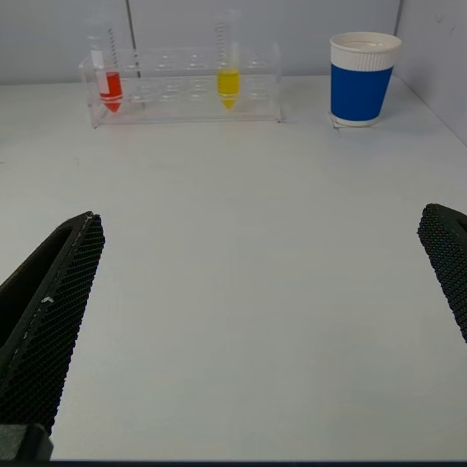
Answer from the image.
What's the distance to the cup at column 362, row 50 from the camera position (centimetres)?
About 44.0 centimetres.

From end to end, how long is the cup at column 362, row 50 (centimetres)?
About 10.9 centimetres.

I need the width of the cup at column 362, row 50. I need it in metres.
About 0.062 metres.

